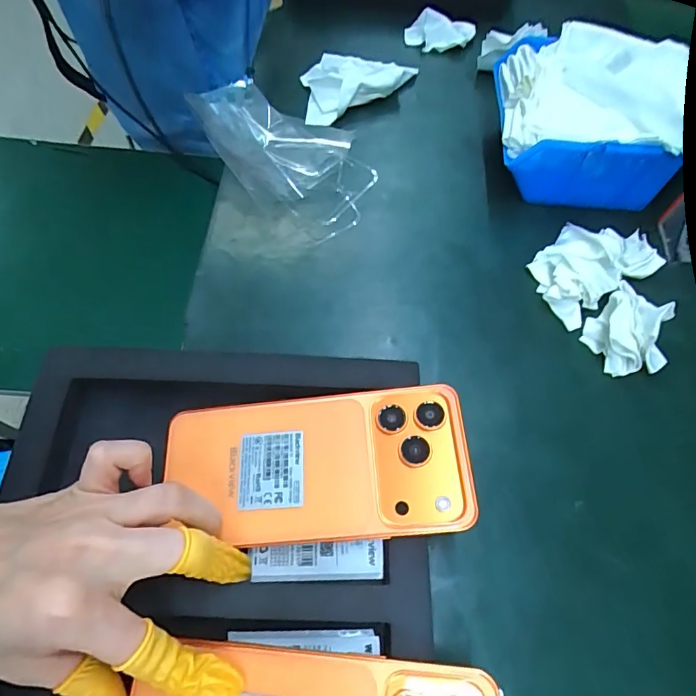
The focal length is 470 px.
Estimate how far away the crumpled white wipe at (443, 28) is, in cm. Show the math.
Endpoints: (411, 24), (466, 45)
Real size ~ 5.7 cm
Size in pixels = sqrt((466 - 411)**2 + (45 - 24)**2) = 59 px
Distance from the camera = focal length * real size / size in pixels = 470 * 5.7 / 59 = 45.4 cm
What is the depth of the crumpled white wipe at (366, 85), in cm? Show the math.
Endpoints: (306, 123), (417, 68)
Real size ~ 11.4 cm
Size in pixels = sqrt((417 - 306)**2 + (123 - 68)**2) = 124 px
Distance from the camera = focal length * real size / size in pixels = 470 * 11.4 / 124 = 43.2 cm
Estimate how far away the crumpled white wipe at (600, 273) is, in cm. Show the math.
Endpoints: (543, 299), (638, 230)
Real size ~ 8.4 cm
Size in pixels = sqrt((638 - 543)**2 + (299 - 230)**2) = 117 px
Distance from the camera = focal length * real size / size in pixels = 470 * 8.4 / 117 = 33.7 cm
